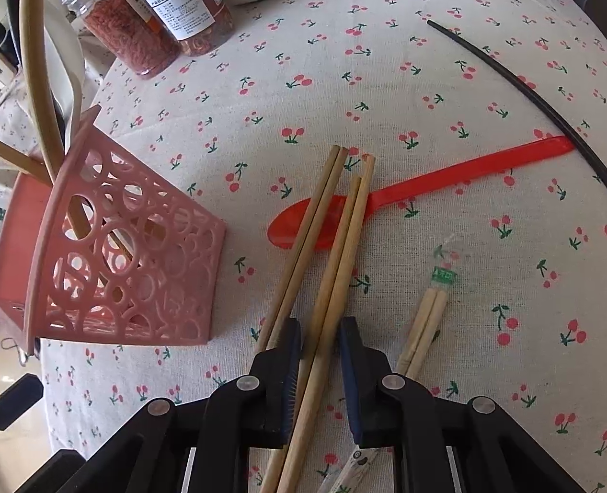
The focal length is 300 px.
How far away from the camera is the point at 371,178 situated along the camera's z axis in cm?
13.9

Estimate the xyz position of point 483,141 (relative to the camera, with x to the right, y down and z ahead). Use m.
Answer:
(0.095, -0.057, 0.128)

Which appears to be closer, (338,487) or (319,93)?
(338,487)

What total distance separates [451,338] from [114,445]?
0.13m

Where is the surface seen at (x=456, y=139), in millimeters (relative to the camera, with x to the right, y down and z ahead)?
(79, -57, 133)

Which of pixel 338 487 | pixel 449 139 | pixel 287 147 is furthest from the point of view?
pixel 287 147

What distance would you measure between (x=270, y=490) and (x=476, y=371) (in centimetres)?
11.1

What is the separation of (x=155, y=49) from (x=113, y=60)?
0.26 meters

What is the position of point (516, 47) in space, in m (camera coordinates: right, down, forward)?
(0.150, -0.146, 0.134)

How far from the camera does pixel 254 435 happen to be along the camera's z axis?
0.07 metres

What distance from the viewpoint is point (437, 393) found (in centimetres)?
10.5

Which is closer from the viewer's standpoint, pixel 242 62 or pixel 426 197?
pixel 426 197

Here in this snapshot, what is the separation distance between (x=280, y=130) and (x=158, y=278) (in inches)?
4.26

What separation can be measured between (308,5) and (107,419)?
37.2 centimetres

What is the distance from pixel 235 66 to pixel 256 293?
17.4cm

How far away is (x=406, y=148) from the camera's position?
14.0 cm

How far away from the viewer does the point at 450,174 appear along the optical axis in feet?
0.42

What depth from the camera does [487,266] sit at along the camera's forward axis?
0.372 feet

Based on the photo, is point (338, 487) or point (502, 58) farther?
point (502, 58)

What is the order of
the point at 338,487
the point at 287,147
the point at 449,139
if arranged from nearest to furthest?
1. the point at 338,487
2. the point at 449,139
3. the point at 287,147

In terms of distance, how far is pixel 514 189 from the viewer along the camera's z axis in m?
0.12

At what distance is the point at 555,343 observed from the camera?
3.64 inches

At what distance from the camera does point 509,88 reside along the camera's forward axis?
130 mm
